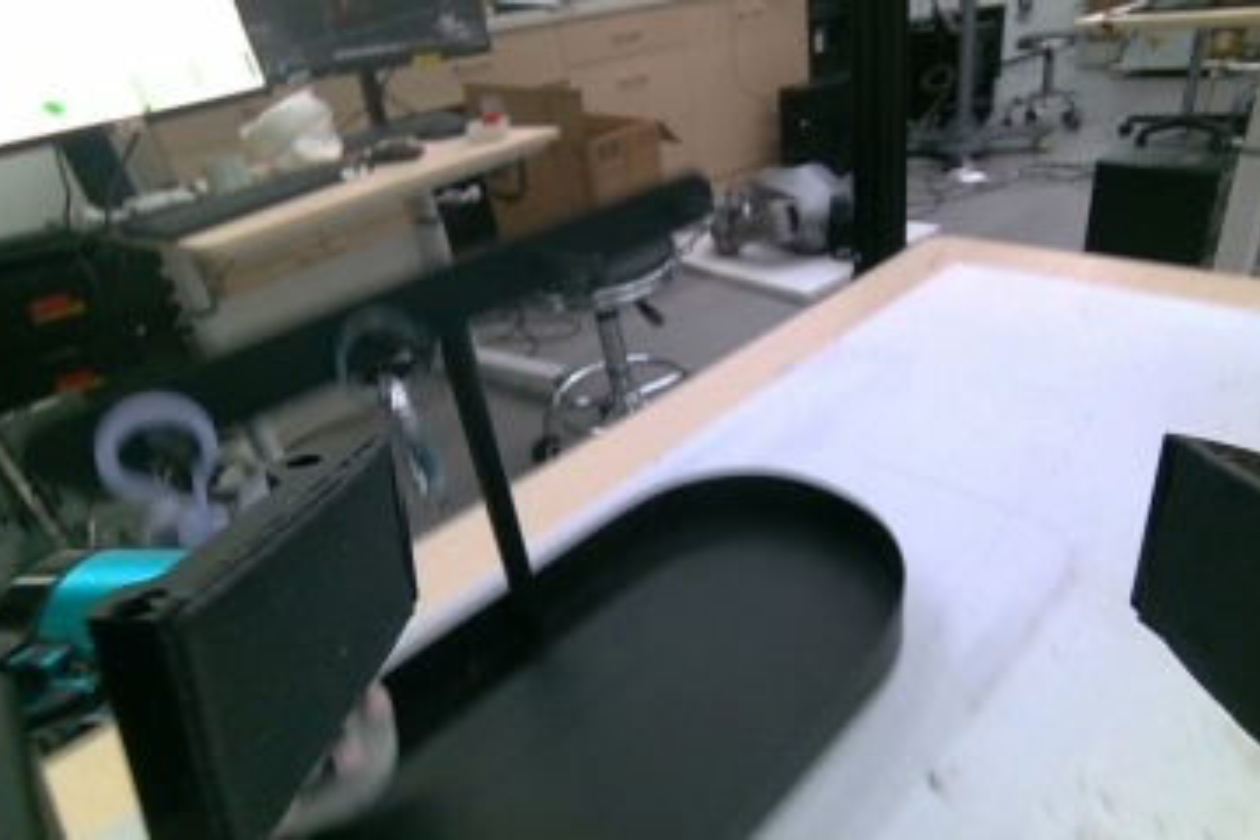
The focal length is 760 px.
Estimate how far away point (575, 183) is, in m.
2.16
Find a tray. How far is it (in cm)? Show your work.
Pixel: (631, 722)
Edge pixels: (416, 654), (889, 659)
Size in pixels = √((889 - 416)² + (659 - 654)²) = 473 px
Physical size ≈ 20.1 cm
Distance = focal length × physical size / size in pixels = 760 × 20.1 / 473 = 32.3 cm
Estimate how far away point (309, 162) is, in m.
1.51
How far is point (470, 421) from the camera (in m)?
0.29
